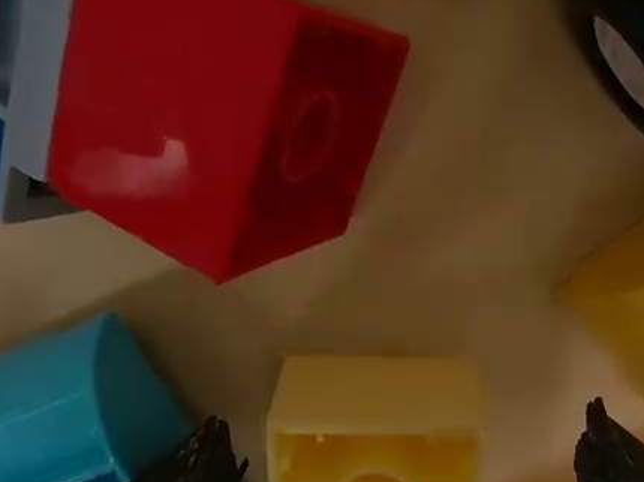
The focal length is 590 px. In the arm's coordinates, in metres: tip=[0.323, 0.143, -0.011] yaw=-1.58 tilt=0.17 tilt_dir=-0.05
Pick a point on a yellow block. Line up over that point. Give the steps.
Yellow block: at (375, 473)
Spot straight below the gripper: (397, 452)
Gap right in the image: about -0.003 m
Gap up in the image: about 0.001 m
Image right, in the arm's axes = (cos(yaw), sin(yaw)) = (cos(-1.58), sin(-1.58)) = (-0.009, -1.000)
Image up, in the arm's axes = (-sin(yaw), cos(yaw)) = (1.000, -0.009)
Move = gap right * image right + gap up * image up = -0.003 * (-0.009, -1.000) + 0.001 * (1.000, -0.009) = (0.001, 0.003) m
Target = tip + move = (0.323, 0.143) + (0.001, 0.003) = (0.324, 0.146) m
Length of the move = sqrt(0.001^2 + 0.003^2) = 0.003 m
Lined up already (within 0.02 m)? 0.003 < 0.02, so yes
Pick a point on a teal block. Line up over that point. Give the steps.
Teal block: at (54, 431)
Spot straight below the gripper: (397, 452)
Gap right in the image: about -0.051 m
Gap up in the image: about 0.009 m
Image right, in the arm's axes = (cos(yaw), sin(yaw)) = (cos(-1.58), sin(-1.58)) = (-0.009, -1.000)
Image up, in the arm's axes = (-sin(yaw), cos(yaw)) = (1.000, -0.009)
Move = gap right * image right + gap up * image up = -0.051 * (-0.009, -1.000) + 0.009 * (1.000, -0.009) = (0.009, 0.051) m
Target = tip + move = (0.323, 0.143) + (0.009, 0.051) = (0.332, 0.194) m
Length of the move = sqrt(0.009^2 + 0.051^2) = 0.052 m
Lined up already (within 0.02 m)? 0.052 >= 0.02, so no
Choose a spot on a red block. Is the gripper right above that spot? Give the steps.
Red block: at (186, 116)
Spot straight below the gripper: (397, 452)
Gap right in the image: about -0.024 m
Gap up in the image: about 0.056 m
Image right, in the arm's axes = (cos(yaw), sin(yaw)) = (cos(-1.58), sin(-1.58)) = (-0.009, -1.000)
Image up, in the arm's axes = (-sin(yaw), cos(yaw)) = (1.000, -0.009)
Move = gap right * image right + gap up * image up = -0.024 * (-0.009, -1.000) + 0.056 * (1.000, -0.009) = (0.056, 0.023) m
Target = tip + move = (0.323, 0.143) + (0.056, 0.023) = (0.379, 0.166) m
Length of the move = sqrt(0.056^2 + 0.023^2) = 0.061 m
Lined up (within 0.02 m)? 0.061 >= 0.02, so no
